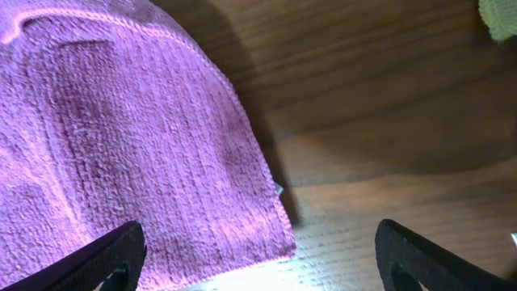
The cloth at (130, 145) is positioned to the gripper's left.
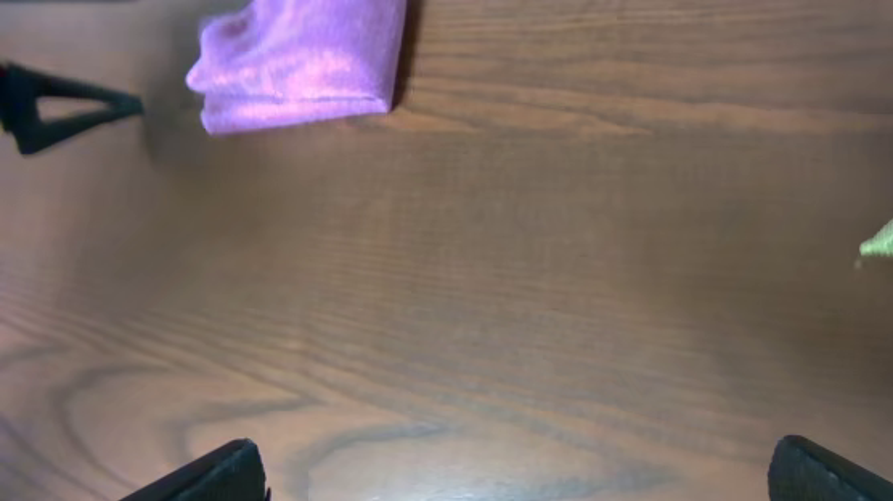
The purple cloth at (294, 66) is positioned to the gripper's left.
